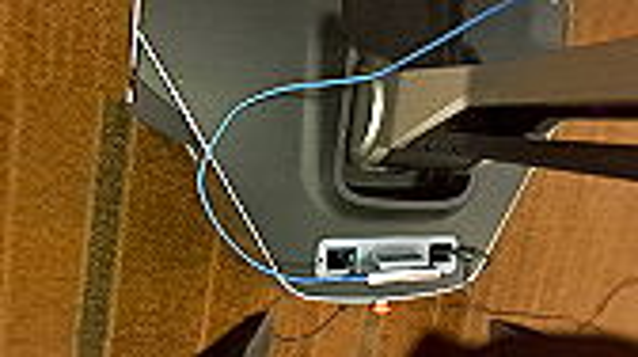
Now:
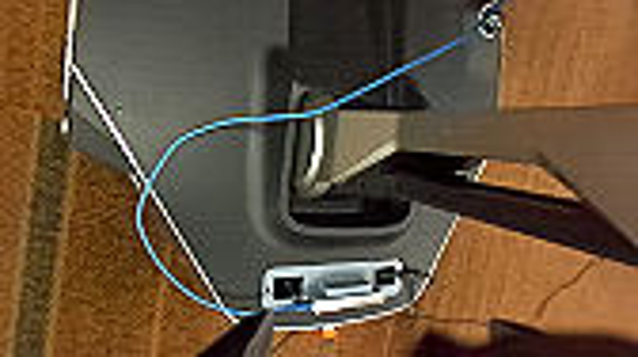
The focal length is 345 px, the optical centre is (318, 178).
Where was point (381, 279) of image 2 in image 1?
[435, 255]
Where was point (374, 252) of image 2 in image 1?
[430, 227]
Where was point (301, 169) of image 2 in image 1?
[358, 136]
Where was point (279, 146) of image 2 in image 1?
[335, 112]
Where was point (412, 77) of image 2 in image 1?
[470, 43]
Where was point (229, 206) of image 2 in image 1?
[285, 174]
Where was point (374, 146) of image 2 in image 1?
[442, 103]
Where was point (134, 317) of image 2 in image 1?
[188, 289]
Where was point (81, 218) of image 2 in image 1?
[140, 193]
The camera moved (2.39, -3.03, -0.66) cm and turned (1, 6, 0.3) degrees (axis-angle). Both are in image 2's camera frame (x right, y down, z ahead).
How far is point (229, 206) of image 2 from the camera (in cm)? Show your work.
In image 1: (285, 174)
Lens distortion: small
Corrected for the turn = (285, 174) rotated by (-1, -6, -0.3) degrees = (248, 180)
Shift in y = 180 - 206 = -26 px
Pixels from centre = 180 - 178 = 2 px
Depth = (focal length * move down - pixels from centre * move ahead) / shift = (345 * (-3.03) - 2 * (-0.66)) / (-26) = (-1045.35 - (-1.32)) / (-26) = -1044.03 / (-26) = 40.2 cm
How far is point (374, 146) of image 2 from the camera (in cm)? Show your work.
In image 1: (442, 103)
Lens distortion: small
Corrected for the turn = (442, 103) rotated by (-1, -6, -0.3) degrees = (402, 111)
Shift in y = 111 - 146 = -35 px
Pixels from centre = 111 - 178 = -67 px
Depth = (focal length * move down - pixels from centre * move ahead) / shift = (345 * (-3.03) - (-67) * (-0.66)) / (-35) = (-1045.35 - 44.22) / (-35) = -1089.57 / (-35) = 31.1 cm
